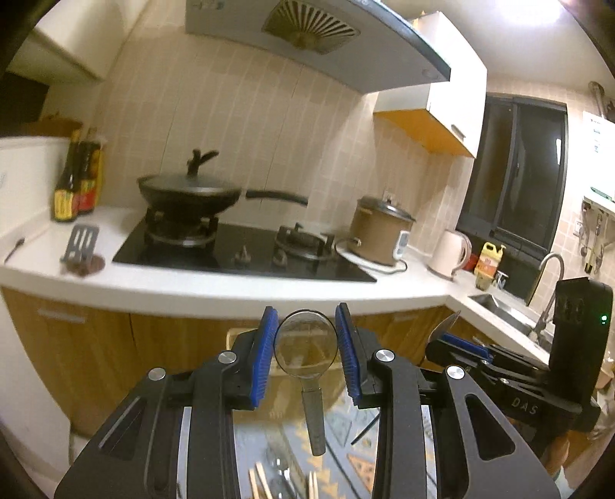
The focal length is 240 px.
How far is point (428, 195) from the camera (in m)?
1.300
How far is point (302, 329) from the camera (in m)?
0.121
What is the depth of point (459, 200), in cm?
128.9
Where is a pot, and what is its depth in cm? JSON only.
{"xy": [381, 227], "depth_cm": 89.0}
